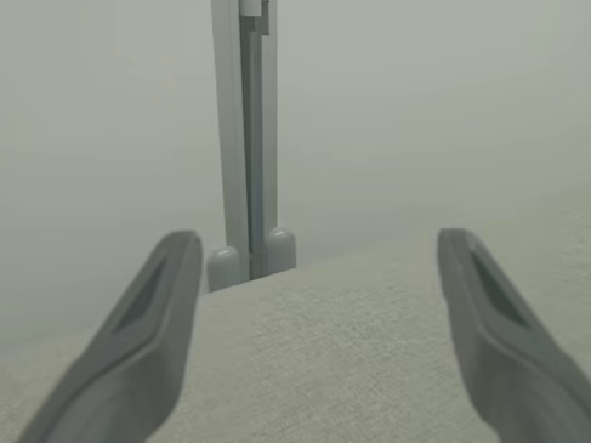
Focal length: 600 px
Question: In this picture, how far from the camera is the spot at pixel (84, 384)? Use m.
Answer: 0.076 metres

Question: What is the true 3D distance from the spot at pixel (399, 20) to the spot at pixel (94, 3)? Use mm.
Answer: 347 millimetres

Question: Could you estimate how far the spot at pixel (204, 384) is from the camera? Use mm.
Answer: 297 millimetres

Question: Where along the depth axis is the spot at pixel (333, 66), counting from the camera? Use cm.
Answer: 66.6 centimetres

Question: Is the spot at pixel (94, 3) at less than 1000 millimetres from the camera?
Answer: Yes

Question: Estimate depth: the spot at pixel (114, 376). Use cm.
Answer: 7.7 centimetres

